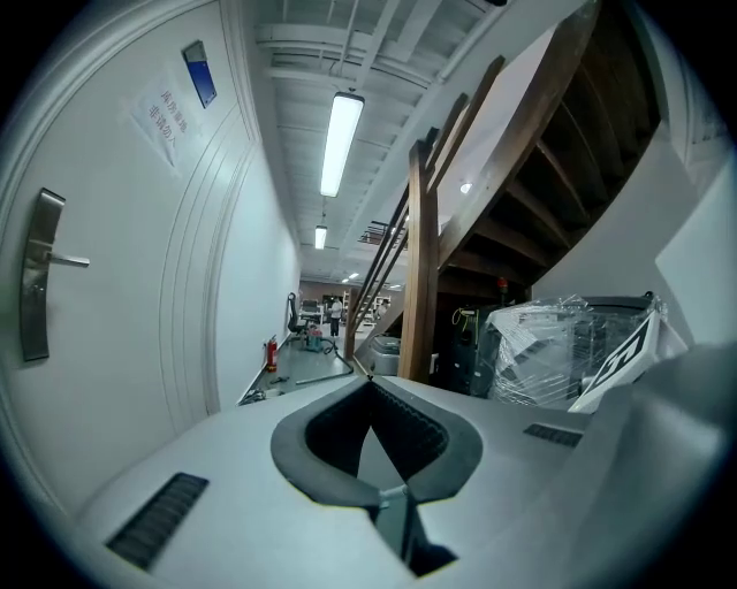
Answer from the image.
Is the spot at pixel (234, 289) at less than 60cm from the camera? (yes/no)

no

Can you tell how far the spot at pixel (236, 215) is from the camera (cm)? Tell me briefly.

The spot at pixel (236, 215) has a depth from the camera of 115.1cm.

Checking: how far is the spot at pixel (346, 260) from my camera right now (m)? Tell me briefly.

From the lens, the spot at pixel (346, 260) is about 4.621m away.

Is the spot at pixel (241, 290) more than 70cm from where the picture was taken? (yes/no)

yes

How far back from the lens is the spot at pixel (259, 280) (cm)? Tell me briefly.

Along the camera's viewing axis, the spot at pixel (259, 280) is 197.8cm out.

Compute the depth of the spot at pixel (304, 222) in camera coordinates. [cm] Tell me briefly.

Seen from the camera, the spot at pixel (304, 222) lies at a depth of 384.2cm.

